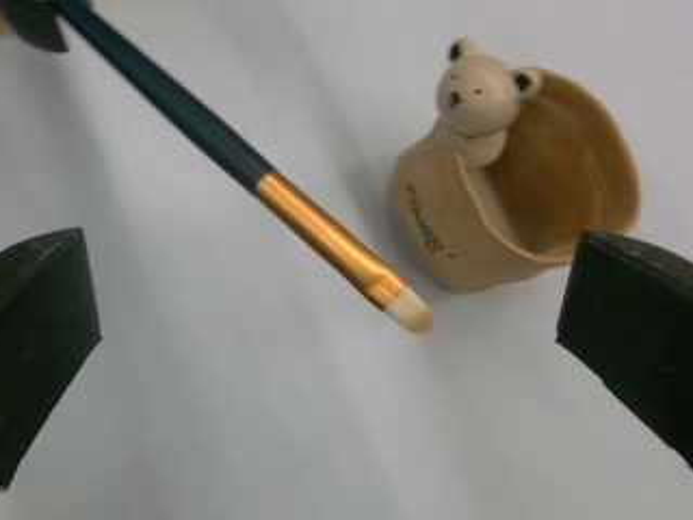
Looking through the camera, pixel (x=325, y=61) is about 26.3 cm away.
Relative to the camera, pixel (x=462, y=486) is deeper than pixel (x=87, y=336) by 14.7 cm.
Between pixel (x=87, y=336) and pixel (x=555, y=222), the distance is 20.2 cm.
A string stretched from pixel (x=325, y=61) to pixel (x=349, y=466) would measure 21.2 cm.
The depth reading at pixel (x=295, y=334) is 22.8 cm.
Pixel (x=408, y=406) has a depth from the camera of 22.7 cm.
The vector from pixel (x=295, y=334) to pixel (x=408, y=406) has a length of 6.3 cm.
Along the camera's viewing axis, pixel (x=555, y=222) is 22.1 cm out.
